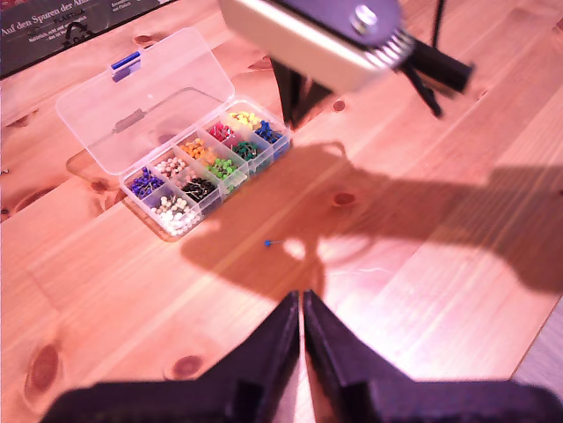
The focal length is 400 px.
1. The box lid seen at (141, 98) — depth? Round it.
13 inches
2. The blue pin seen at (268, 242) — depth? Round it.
11 inches
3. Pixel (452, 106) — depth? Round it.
14 inches
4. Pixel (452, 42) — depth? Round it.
16 inches
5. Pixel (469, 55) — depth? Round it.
16 inches
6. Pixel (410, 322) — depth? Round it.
10 inches
